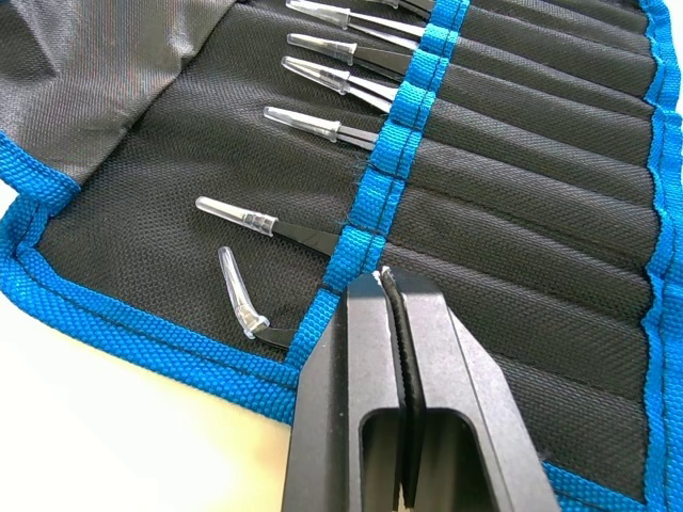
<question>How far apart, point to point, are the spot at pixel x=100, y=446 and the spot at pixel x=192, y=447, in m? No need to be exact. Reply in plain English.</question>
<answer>The actual distance between the spot at pixel x=100, y=446 and the spot at pixel x=192, y=447 is close to 0.02m.</answer>
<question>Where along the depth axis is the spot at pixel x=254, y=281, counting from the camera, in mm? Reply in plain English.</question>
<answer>The spot at pixel x=254, y=281 sits 109mm from the camera.</answer>
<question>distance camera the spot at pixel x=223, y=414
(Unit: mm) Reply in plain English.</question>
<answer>The z-distance from the camera to the spot at pixel x=223, y=414 is 94mm.</answer>
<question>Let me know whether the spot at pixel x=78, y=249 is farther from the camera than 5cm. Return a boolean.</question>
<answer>true</answer>
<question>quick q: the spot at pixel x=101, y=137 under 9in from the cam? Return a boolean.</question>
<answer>true</answer>
